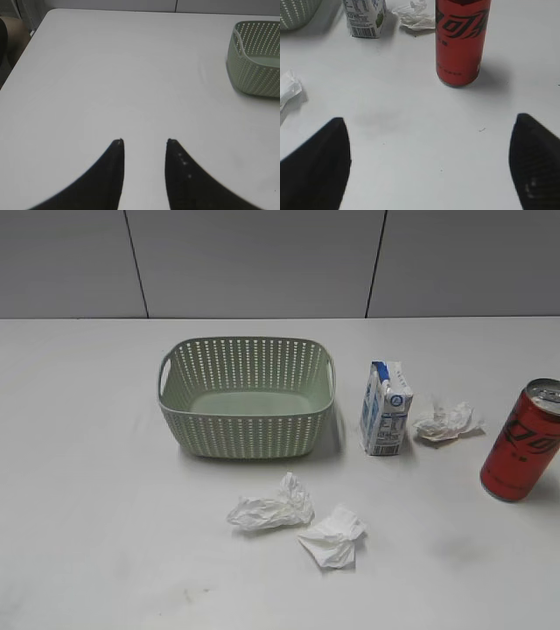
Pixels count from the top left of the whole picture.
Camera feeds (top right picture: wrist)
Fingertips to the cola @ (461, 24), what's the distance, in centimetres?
Around 21.3 centimeters.
